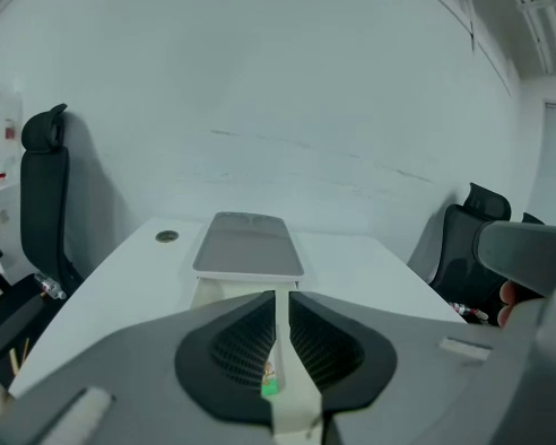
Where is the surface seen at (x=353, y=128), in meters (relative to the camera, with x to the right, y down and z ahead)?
(0.262, -0.328, 0.512)

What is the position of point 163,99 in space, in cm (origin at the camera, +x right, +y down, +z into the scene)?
(-35.5, -36.7, 39.0)

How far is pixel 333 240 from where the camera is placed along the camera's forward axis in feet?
2.04

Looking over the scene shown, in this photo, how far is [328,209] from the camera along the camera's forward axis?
63.3 centimetres

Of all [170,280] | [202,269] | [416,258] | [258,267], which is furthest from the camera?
[416,258]

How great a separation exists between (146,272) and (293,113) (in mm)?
590

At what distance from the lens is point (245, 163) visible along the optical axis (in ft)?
1.70

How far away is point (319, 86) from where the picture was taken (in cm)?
43.9

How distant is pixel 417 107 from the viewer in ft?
1.62

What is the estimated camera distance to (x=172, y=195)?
0.53 meters

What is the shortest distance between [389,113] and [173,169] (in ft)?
2.62

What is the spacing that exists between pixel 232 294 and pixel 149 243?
28.5 cm

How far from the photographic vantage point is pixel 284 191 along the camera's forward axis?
578 millimetres

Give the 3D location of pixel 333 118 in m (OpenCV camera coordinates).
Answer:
(0.185, -0.347, 0.490)

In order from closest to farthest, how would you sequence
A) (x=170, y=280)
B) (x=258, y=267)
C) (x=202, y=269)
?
(x=202, y=269) → (x=258, y=267) → (x=170, y=280)

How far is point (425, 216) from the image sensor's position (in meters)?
0.74

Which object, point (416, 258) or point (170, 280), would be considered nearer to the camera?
point (170, 280)

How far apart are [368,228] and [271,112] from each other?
0.61m

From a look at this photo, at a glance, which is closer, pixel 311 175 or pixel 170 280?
pixel 170 280

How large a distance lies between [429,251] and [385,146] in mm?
816

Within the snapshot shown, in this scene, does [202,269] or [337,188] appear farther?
[337,188]

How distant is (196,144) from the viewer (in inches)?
18.45

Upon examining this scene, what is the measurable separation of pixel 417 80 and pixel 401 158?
0.35 m
